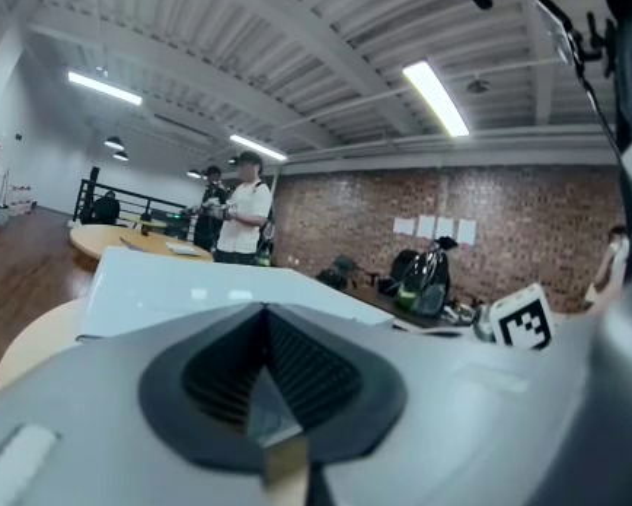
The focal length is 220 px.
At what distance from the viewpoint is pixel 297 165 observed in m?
4.62

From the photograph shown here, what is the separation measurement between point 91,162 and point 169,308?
529.3 cm

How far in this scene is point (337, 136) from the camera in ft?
12.20

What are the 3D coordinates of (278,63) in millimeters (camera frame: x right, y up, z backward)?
(-313, 2133, -1887)

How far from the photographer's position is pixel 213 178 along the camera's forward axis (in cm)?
234.3

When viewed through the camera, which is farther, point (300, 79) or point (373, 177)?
point (373, 177)

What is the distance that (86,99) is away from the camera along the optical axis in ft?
6.90

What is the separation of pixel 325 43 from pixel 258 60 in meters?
1.03

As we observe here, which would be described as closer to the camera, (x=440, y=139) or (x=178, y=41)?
(x=178, y=41)

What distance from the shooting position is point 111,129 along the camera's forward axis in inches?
105.02

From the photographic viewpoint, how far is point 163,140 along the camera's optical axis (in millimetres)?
3419

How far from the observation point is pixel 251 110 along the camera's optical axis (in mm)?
2469

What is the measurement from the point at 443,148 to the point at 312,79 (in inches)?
77.76

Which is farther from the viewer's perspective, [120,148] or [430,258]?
[120,148]

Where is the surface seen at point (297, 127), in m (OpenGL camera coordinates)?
(-0.216, 1.952, -3.082)

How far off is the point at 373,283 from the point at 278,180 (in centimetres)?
336.5

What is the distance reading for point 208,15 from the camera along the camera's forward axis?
111.2cm

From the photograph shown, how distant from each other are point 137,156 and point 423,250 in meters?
5.34

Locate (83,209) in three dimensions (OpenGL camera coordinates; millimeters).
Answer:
(-4272, 568, -2609)

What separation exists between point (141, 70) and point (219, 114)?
1636 mm

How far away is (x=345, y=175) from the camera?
3899mm
